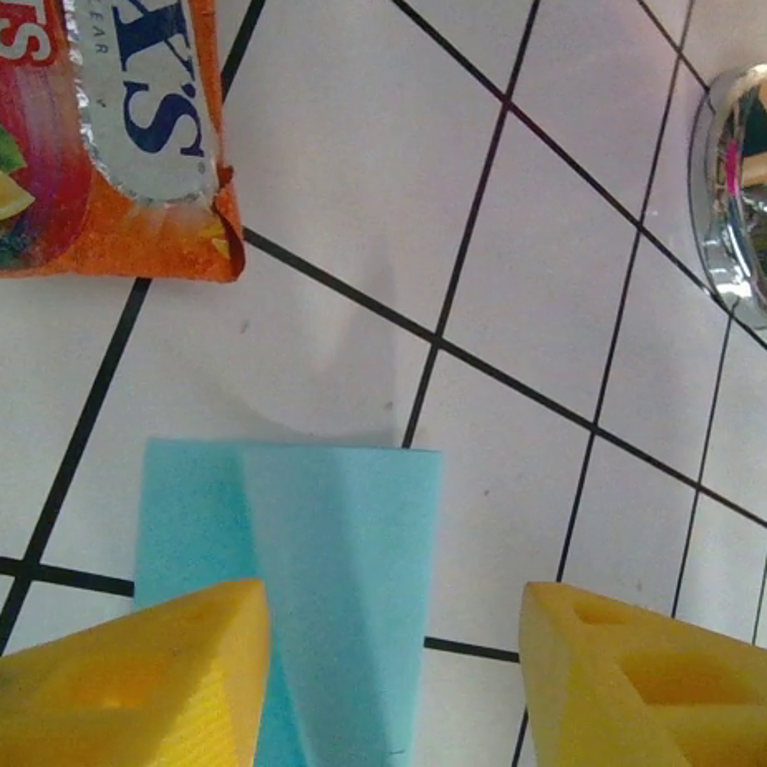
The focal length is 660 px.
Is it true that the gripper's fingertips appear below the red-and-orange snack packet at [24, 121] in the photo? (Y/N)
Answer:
Y
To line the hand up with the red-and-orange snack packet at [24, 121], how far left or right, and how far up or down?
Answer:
Left by 7.1 cm; up by 6.0 cm
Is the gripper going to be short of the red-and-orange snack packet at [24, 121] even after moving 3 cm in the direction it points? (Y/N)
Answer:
Y
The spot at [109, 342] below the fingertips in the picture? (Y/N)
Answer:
N
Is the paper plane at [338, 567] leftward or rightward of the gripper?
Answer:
Left
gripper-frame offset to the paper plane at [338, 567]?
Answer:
Left by 1.6 cm; down by 7.4 cm; forward by 8.9 cm
